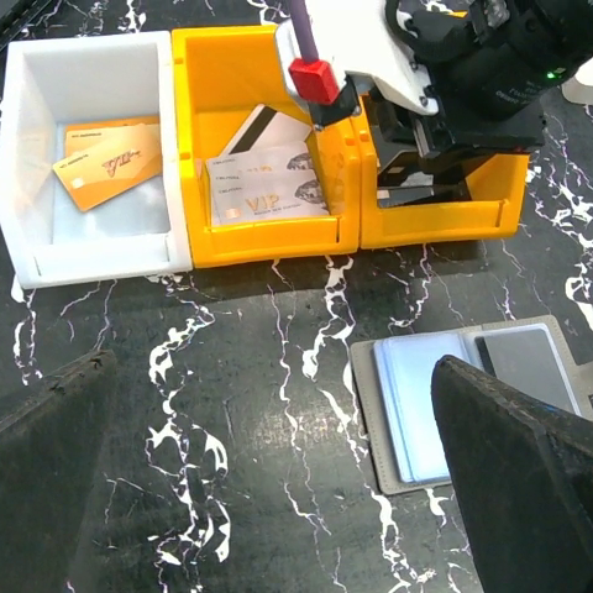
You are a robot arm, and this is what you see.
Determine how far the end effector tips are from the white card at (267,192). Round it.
about 30 cm
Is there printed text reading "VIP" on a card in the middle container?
Yes, a card in the middle container bears the text "VIP".
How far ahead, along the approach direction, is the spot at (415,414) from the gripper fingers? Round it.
about 8 cm
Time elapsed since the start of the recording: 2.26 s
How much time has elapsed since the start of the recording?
2.26 s
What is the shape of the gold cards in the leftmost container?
The gold cards are rectangular.
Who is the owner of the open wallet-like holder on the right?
The photo cannot tell.
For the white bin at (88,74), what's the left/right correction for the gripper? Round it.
15 cm left
